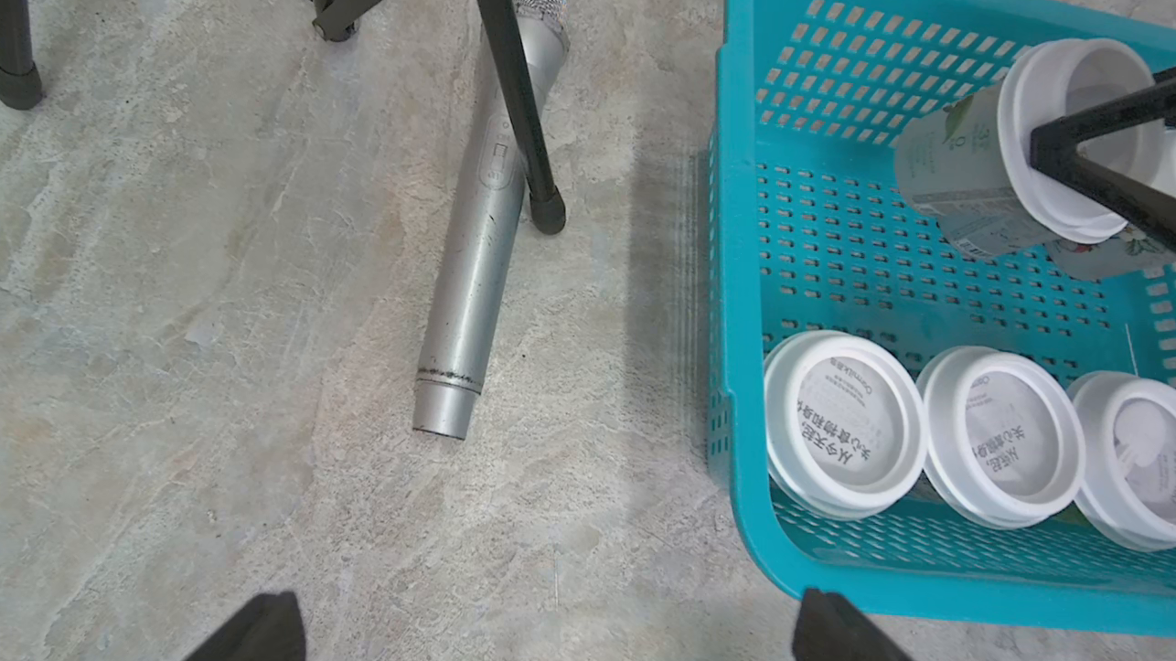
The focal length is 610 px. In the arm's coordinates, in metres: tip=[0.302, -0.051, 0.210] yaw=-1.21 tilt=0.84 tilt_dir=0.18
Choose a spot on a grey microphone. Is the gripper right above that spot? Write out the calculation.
Grey microphone: at (488, 186)
Going straight down, the gripper lands at: (470, 537)
Gap right in the image ≈ 0.000 m
Gap up in the image ≈ 0.147 m
Image right, in the arm's axes = (cos(yaw), sin(yaw)) = (cos(-1.21), sin(-1.21)) = (0.353, -0.936)
Image up, in the arm's axes = (-sin(yaw), cos(yaw)) = (0.936, 0.353)
Move = gap right * image right + gap up * image up = 0.000 * (0.353, -0.936) + 0.147 * (0.936, 0.353) = (0.138, 0.052) m
New position = tip + move = (0.302, -0.051) + (0.138, 0.052) = (0.440, 0.001) m
Length of the move = sqrt(0.138^2 + 0.052^2) = 0.147 m
Lined up (within 0.02 m)? 0.147 >= 0.02, so no
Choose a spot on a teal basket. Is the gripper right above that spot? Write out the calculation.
Teal basket: at (860, 42)
Going straight down, the gripper lands at: (470, 537)
Gap right in the image ≈ 0.180 m
Gap up in the image ≈ 0.216 m
Image right, in the arm's axes = (cos(yaw), sin(yaw)) = (cos(-1.21), sin(-1.21)) = (0.353, -0.936)
Image up, in the arm's axes = (-sin(yaw), cos(yaw)) = (0.936, 0.353)
Move = gap right * image right + gap up * image up = 0.180 * (0.353, -0.936) + 0.216 * (0.936, 0.353) = (0.266, -0.092) m
New position = tip + move = (0.302, -0.051) + (0.266, -0.092) = (0.568, -0.143) m
Length of the move = sqrt(0.266^2 + (-0.092)^2) = 0.281 m
Lined up (within 0.02 m)? 0.281 >= 0.02, so no
